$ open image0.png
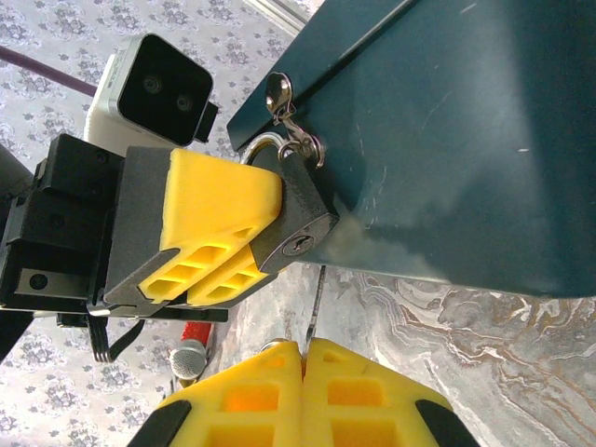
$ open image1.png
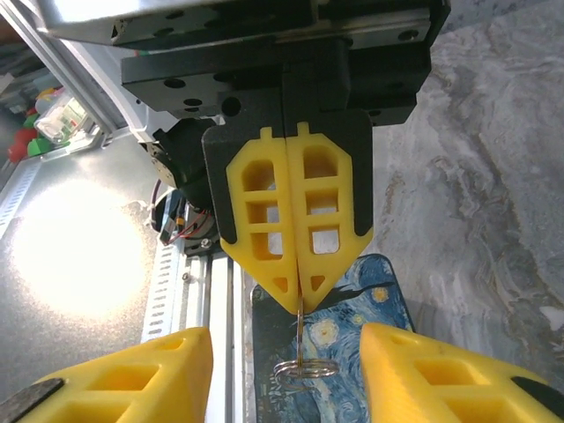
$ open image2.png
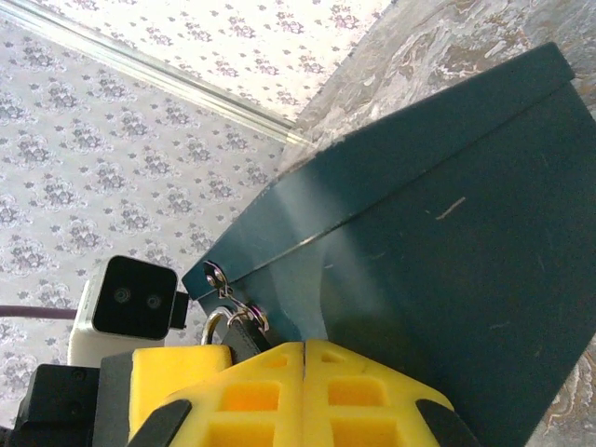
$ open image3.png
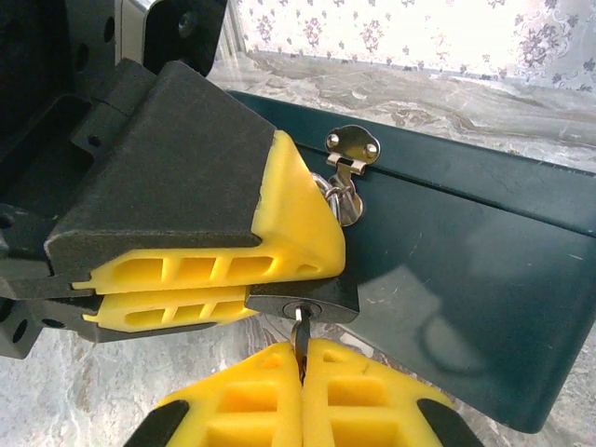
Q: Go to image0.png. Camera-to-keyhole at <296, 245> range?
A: The keyhole at <296, 245> sits 0.117 m from the camera.
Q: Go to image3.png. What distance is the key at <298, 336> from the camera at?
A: The key at <298, 336> lies at roughly 0.090 m from the camera.
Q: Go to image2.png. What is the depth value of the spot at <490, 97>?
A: By my estimate, the spot at <490, 97> is 0.100 m from the camera.
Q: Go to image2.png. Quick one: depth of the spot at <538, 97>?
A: From where the picture was taken, the spot at <538, 97> is about 0.109 m away.
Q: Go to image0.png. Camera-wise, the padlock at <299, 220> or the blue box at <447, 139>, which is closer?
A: Comparing the padlock at <299, 220> with the blue box at <447, 139>, the nearer to the camera is the blue box.
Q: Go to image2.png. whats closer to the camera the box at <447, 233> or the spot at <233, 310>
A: Weighing the box at <447, 233> against the spot at <233, 310> for camera distance, the nearer is the box at <447, 233>.
